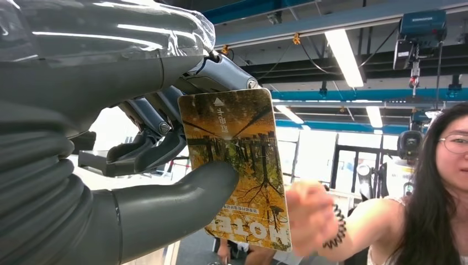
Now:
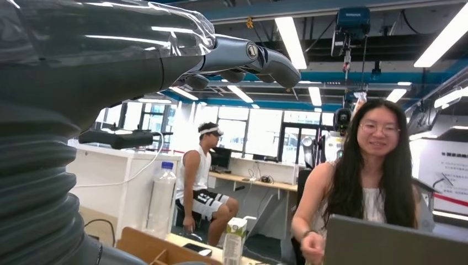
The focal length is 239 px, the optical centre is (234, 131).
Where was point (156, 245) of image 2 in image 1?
out of view
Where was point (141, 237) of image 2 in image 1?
out of view
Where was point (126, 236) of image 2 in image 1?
out of view
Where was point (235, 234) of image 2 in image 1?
out of view
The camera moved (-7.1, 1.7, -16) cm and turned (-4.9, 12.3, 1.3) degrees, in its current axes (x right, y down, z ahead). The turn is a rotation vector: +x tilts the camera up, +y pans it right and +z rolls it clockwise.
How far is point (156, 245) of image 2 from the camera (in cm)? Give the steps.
In image 1: out of view, so can't triangulate
Depth by eye ≈ 33.7 cm
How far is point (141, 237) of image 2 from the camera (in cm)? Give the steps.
In image 1: out of view, so can't triangulate
Depth by eye ≈ 34.9 cm
